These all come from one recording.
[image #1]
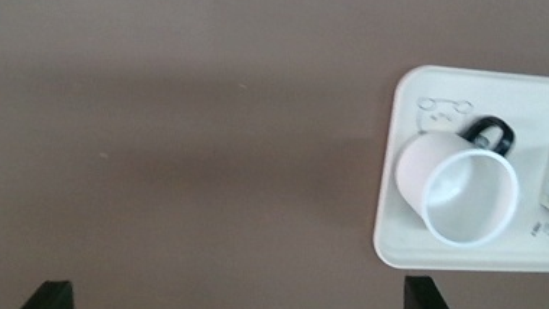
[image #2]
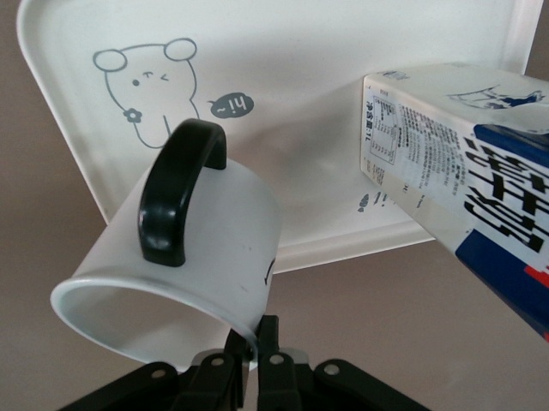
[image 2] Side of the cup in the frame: left.
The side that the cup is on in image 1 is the right.
